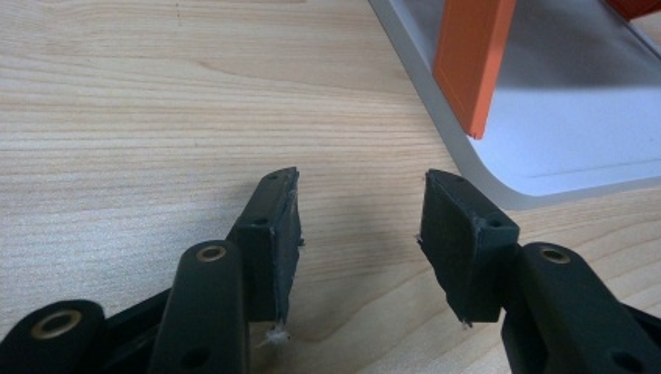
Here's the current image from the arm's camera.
The point at 482,250 appears at a camera distance of 7.1 cm.
The point at 320,264 sits 10.7 cm from the camera.
Measured from the camera, the point at 404,276 is 11.3 cm away.
The camera sees the point at 392,44 at a depth of 18.0 cm.
For the point at 47,117 versus the point at 496,243, closer to the camera is the point at 496,243.
The range from the camera to the point at 572,97 is 19.2 cm.
